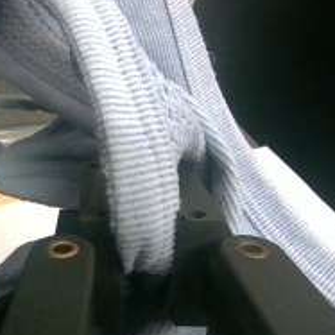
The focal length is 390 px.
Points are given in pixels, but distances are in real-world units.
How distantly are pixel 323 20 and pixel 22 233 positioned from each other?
1039mm

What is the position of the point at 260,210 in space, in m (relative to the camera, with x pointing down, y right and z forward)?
(0.013, 0.028, 0.126)

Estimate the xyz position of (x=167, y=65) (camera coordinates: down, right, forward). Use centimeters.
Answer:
(-2.9, -0.1, 11.4)

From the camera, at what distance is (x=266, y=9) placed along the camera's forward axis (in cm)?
128.2

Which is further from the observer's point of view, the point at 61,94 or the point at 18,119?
the point at 18,119

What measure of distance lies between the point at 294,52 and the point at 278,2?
0.170 m

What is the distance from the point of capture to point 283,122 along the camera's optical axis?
4.060 ft

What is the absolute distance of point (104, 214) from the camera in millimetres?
83

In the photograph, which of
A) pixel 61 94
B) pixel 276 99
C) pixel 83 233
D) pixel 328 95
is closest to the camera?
pixel 83 233

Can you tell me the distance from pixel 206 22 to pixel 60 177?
1.454 metres

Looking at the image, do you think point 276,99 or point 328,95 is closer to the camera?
point 328,95

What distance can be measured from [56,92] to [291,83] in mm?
1194

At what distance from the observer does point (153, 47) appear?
11.3 centimetres

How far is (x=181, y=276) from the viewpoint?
8.3cm

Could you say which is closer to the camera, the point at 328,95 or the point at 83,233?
the point at 83,233

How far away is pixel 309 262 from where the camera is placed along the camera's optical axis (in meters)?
0.128

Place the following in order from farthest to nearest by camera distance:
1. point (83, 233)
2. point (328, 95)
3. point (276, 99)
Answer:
point (276, 99) > point (328, 95) > point (83, 233)

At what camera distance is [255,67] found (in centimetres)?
133.3

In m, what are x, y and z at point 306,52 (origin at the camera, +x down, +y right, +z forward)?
(-0.320, 0.380, 1.174)

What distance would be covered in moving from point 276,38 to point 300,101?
21.9 centimetres

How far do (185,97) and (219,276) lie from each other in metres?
0.051

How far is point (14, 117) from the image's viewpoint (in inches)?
56.24

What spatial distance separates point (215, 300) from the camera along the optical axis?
7.6 cm
